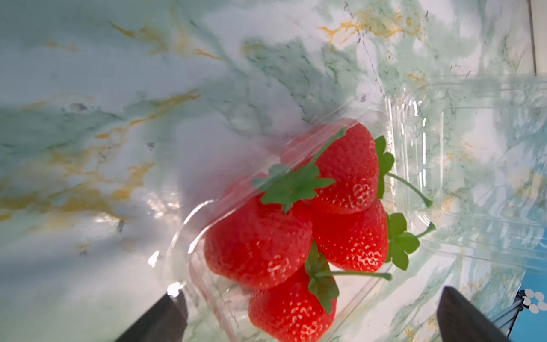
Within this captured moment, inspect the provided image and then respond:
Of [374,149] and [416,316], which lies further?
[416,316]

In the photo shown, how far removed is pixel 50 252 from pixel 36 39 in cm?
6.2

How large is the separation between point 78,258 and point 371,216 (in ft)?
0.372

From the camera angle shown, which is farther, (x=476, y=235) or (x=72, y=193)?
(x=476, y=235)

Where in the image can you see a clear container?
(504, 184)

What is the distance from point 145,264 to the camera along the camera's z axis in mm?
123

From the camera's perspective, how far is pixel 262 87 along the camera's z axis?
12.0 cm

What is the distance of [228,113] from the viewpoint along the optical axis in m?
0.117

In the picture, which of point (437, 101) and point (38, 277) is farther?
point (437, 101)

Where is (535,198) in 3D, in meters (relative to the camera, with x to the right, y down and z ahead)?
(0.428, 0.043, 0.429)

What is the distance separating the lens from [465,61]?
193 millimetres

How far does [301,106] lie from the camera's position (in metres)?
0.134

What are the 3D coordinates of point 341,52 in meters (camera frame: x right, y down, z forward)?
(0.034, -0.055, 0.134)

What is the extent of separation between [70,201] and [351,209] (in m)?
0.099

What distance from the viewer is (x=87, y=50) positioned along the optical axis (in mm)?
89

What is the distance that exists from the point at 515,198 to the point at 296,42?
41.9cm

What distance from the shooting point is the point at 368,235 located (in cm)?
12.9

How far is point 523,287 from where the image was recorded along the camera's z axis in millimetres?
628
